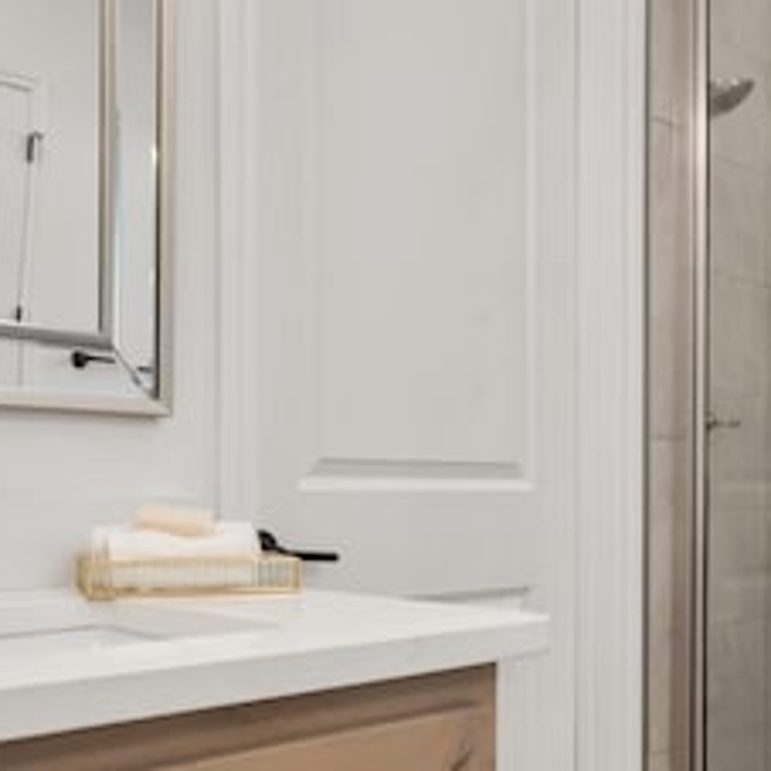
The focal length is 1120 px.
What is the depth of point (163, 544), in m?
1.244
